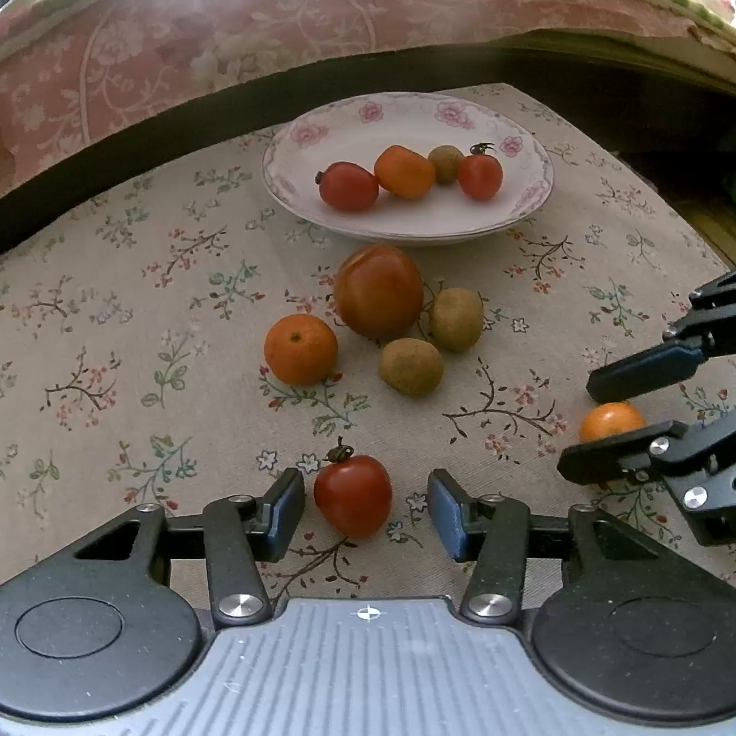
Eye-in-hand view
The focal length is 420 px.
<question>Name the smaller of the two real objects: the large tomato located at <376, 285> or the red cherry tomato located at <351, 491>.</question>
<answer>red cherry tomato</answer>
<question>In the wrist camera image, does the reddish fruit located at <480, 175> need to be moved right or left to be at the red cherry tomato located at <351, 491>?</question>
<answer>left</answer>
<question>If the robot picked up the red cherry tomato located at <351, 491> and carried it over to the large tomato located at <376, 285>, would it move up or down in the image?</question>
<answer>up</answer>
<question>Using the wrist camera's axes, express the position of the large tomato located at <376, 285> relative to the reddish fruit located at <480, 175> as left/right, up/down and forward/back distances. Answer in centimeters. Round it.</question>
<answer>6 left / 8 down / 5 back</answer>
<question>If the reddish fruit located at <480, 175> stays put, does the red cherry tomato located at <351, 491> need a nudge closer to the camera or farther from the camera to meet it?</question>
<answer>farther</answer>
